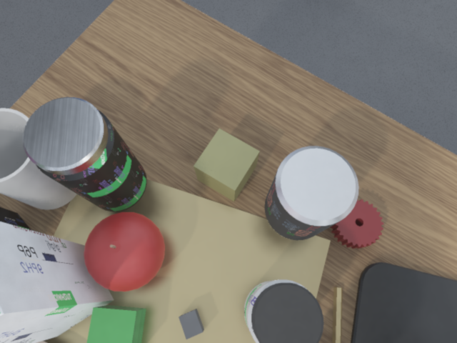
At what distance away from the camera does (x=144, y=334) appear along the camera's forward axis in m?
0.376

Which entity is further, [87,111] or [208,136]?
[208,136]

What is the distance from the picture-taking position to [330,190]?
31.0cm

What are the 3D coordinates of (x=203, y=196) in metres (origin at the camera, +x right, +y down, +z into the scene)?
(-0.030, 0.030, 0.424)

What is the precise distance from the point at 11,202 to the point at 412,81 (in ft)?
4.443

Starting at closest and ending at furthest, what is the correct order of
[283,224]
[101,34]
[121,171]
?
[121,171] → [283,224] → [101,34]

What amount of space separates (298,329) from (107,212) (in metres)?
0.251

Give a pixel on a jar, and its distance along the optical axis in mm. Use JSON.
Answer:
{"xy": [84, 153], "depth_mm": 275}

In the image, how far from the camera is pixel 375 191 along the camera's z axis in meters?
0.425

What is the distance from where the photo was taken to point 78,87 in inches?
18.47

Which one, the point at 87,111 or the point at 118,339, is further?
the point at 118,339

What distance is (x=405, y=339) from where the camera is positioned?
367 mm

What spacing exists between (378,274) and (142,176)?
282 mm

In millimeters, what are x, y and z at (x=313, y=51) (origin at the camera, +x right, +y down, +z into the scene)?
(325, -462, 1362)

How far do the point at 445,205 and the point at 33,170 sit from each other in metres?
0.450

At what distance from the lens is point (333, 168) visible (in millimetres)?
316

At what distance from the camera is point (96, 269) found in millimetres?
332

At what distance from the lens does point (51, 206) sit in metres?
0.405
